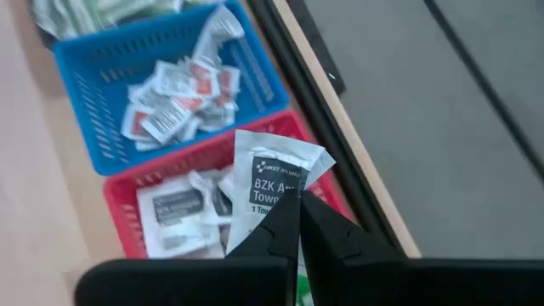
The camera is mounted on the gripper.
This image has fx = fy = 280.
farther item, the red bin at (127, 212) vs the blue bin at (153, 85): the blue bin
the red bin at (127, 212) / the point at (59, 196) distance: 8.7 centimeters
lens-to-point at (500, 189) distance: 132.3 centimeters
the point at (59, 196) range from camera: 23.1 centimeters
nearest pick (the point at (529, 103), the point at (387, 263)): the point at (387, 263)
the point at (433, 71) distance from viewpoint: 143.8 centimeters
